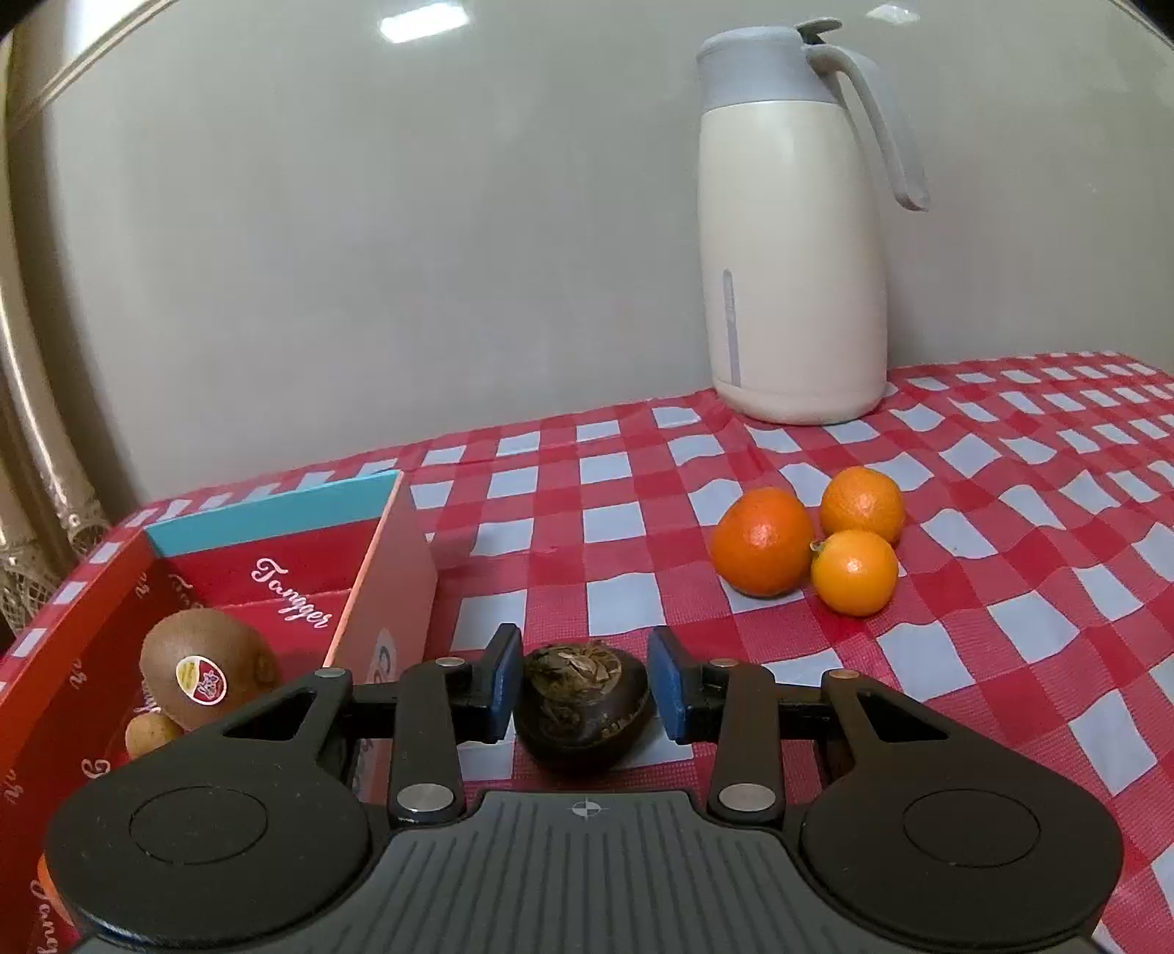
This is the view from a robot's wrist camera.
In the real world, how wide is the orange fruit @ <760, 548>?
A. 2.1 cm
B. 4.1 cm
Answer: B. 4.1 cm
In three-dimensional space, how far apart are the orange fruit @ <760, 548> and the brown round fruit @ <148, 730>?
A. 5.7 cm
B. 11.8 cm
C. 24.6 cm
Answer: C. 24.6 cm
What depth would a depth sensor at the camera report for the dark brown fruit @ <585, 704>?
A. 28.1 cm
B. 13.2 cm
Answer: B. 13.2 cm
